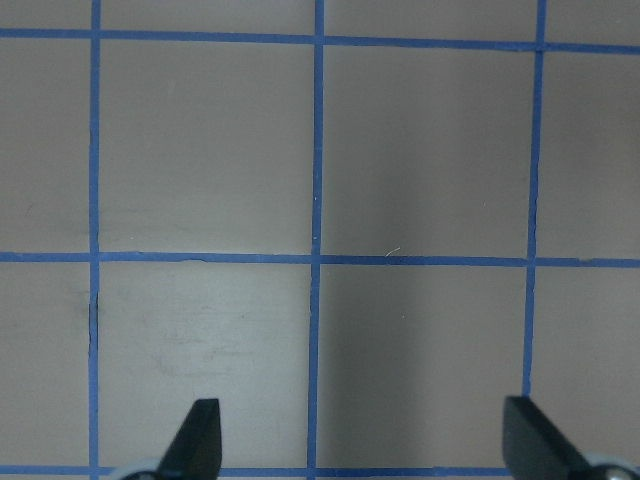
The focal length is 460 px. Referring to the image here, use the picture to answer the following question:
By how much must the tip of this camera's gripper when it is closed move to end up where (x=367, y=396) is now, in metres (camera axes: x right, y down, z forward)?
(0.036, 0.118, 0.357)

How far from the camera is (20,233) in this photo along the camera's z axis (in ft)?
1.645

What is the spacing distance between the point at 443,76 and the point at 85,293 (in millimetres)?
459

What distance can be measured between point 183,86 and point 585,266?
489 mm

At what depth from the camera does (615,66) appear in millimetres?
514

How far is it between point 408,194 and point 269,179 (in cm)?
15.4

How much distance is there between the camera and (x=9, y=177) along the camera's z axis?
19.65 inches

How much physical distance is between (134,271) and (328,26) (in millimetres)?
341

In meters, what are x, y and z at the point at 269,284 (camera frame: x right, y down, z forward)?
(-0.061, 0.050, 0.511)

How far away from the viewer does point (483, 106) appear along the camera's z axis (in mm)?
512

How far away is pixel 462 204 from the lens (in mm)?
514

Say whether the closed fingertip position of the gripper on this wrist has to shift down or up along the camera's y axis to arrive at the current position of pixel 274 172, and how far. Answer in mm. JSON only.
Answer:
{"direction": "up", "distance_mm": 132}

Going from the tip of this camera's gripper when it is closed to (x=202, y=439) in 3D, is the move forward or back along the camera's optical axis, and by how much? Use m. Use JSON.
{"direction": "back", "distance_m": 0.035}

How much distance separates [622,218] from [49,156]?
637 millimetres

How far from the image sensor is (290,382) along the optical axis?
0.514 metres

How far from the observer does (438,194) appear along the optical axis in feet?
1.683

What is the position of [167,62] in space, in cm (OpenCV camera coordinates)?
(-17.0, -19.1, 50.0)

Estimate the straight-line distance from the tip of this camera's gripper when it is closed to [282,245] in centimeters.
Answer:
35.8

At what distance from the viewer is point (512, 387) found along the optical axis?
52.2 cm

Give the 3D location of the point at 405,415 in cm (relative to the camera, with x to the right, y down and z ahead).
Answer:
(9.1, 19.8, 51.9)

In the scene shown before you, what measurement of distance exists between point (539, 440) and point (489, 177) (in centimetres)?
43.1

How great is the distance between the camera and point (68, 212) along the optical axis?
502 mm
